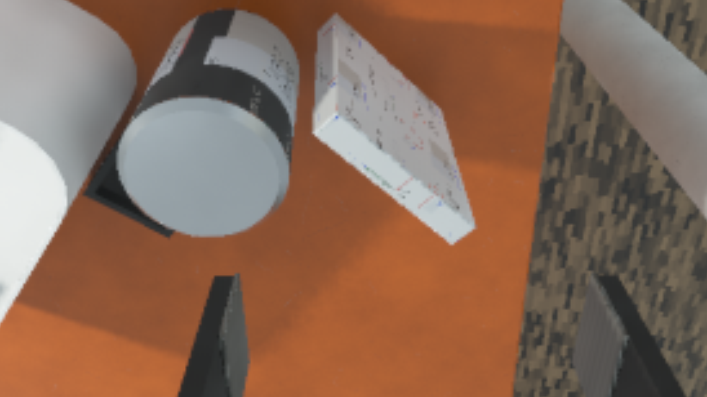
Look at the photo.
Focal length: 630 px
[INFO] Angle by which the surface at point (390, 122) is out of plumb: 0 degrees
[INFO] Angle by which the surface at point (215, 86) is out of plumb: 1 degree
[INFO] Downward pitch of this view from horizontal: 53 degrees
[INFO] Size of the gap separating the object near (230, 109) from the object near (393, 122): 1.6cm
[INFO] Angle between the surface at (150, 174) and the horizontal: 0 degrees
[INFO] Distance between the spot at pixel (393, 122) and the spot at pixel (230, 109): 8.0cm
